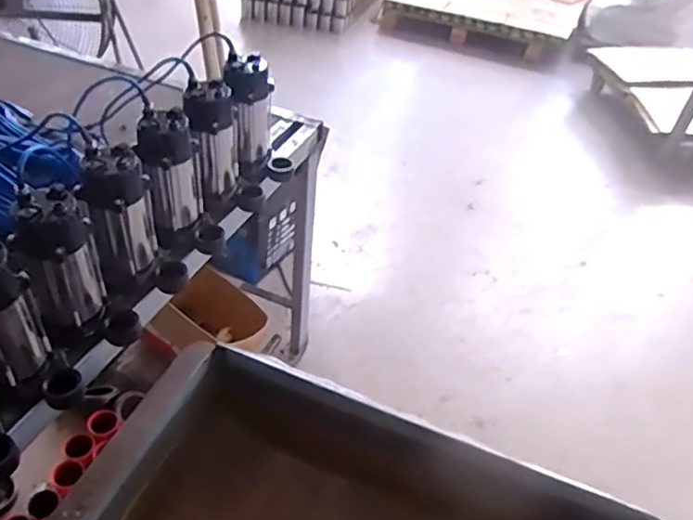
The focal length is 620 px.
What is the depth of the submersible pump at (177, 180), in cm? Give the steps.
Edge pixels: (152, 109), (186, 246)
Real span ≈ 25.3 cm
Span in pixels = sqrt((186 - 152)^2 + (246 - 109)^2) = 141 px
Depth = focal length * real span / span in pixels = 620 * 25.3 / 141 = 111.2 cm
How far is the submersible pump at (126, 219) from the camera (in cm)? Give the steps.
Edge pixels: (108, 147), (131, 291)
Real span ≈ 24.2 cm
Span in pixels = sqrt((131 - 108)^2 + (291 - 147)^2) = 146 px
Depth = focal length * real span / span in pixels = 620 * 24.2 / 146 = 102.8 cm
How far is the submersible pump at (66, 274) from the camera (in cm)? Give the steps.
Edge pixels: (35, 189), (72, 345)
Real span ≈ 23.8 cm
Span in pixels = sqrt((72 - 35)^2 + (345 - 189)^2) = 160 px
Depth = focal length * real span / span in pixels = 620 * 23.8 / 160 = 92.2 cm
